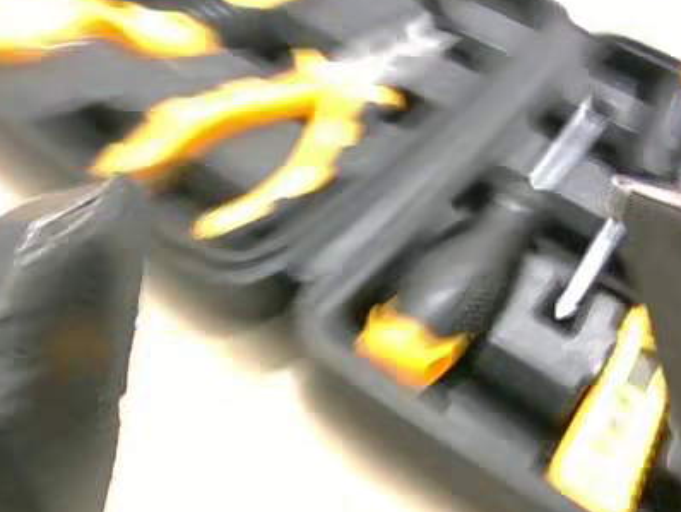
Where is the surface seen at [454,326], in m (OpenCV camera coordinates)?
(0.029, 0.018, 0.170)

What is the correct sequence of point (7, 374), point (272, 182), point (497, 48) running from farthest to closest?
point (497, 48)
point (272, 182)
point (7, 374)

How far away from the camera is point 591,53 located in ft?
1.000

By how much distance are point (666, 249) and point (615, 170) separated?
6.48 inches

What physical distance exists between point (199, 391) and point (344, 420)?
0.036 metres

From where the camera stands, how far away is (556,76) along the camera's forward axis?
27.1cm

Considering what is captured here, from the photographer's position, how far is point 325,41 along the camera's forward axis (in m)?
0.268

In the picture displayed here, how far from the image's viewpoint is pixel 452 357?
0.171m

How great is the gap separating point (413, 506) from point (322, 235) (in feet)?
0.246

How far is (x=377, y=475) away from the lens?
15.7 centimetres

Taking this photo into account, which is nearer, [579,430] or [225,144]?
[579,430]

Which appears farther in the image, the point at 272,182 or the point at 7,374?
the point at 272,182

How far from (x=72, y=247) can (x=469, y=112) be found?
7.59 inches

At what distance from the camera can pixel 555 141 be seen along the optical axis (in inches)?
9.61

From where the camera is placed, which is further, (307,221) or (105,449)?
(307,221)

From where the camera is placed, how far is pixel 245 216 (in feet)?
0.628

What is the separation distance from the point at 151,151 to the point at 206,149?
1.8 cm

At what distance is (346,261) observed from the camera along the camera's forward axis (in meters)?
0.182

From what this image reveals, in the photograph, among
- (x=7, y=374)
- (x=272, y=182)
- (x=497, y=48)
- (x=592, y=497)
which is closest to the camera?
(x=7, y=374)

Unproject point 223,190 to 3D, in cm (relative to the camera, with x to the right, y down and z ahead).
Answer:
(-3.5, -2.0, 20.2)

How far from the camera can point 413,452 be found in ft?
0.514

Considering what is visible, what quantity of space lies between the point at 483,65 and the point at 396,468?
0.570ft

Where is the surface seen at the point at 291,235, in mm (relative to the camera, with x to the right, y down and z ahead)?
(-14, -6, 188)
